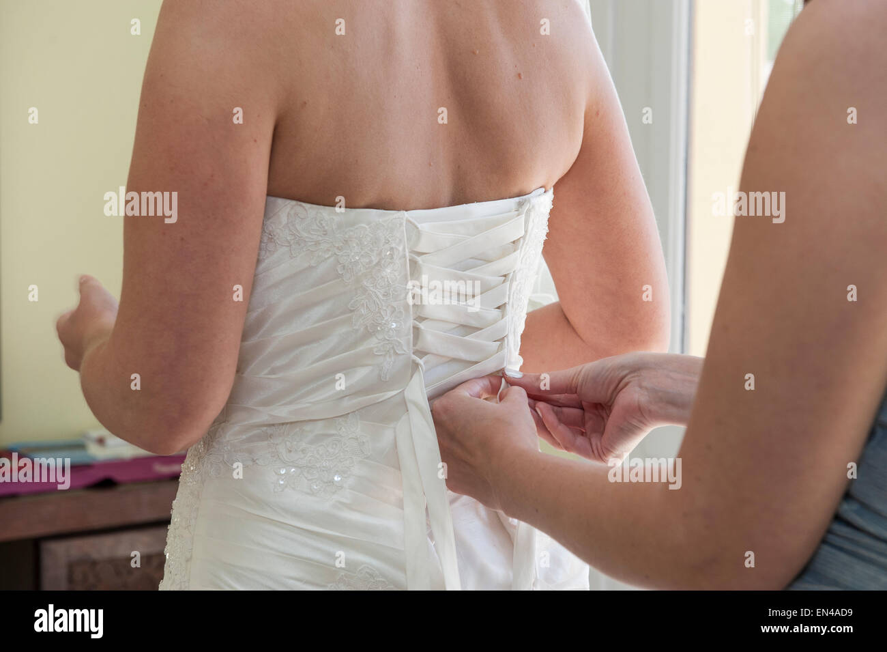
<question>What's the depth to the white wedding dress at <363, 409> in centimetres?</question>
<answer>It's 115.1 centimetres away.</answer>
<question>How far does the camera sit from point <538, 503> in centimetres?</question>
<answer>Around 101.9 centimetres.</answer>
<question>What's the distance to point <282, 399> from the camera position in centimetres?</question>
<answer>Maybe 114.4 centimetres.</answer>
